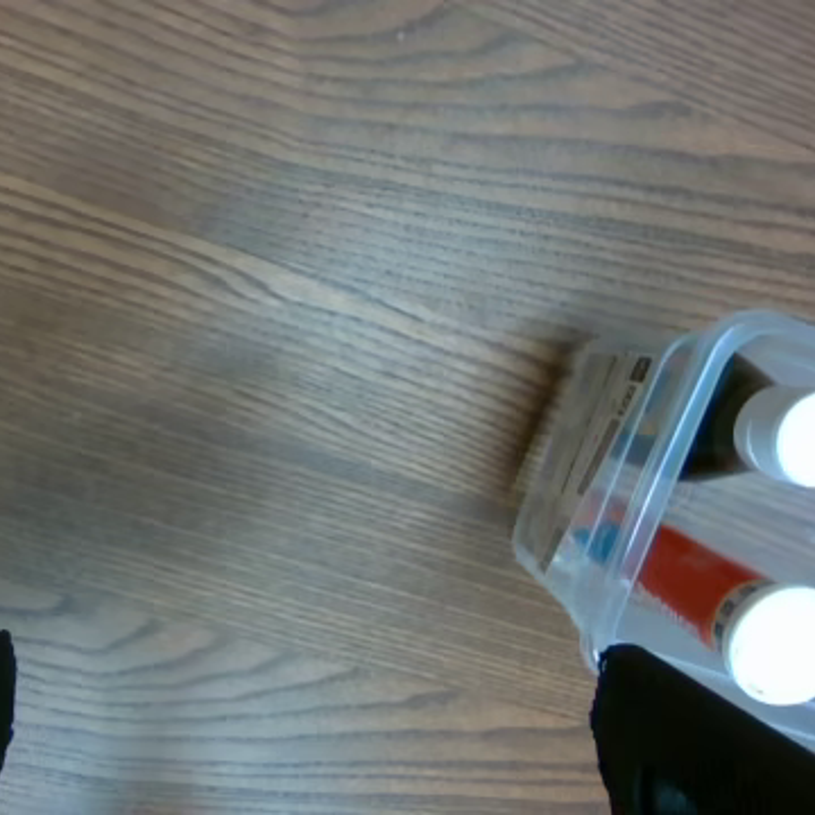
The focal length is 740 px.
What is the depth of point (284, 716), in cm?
33.4
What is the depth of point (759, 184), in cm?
32.6
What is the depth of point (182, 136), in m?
0.293
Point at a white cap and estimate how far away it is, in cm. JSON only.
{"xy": [800, 433], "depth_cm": 21.6}
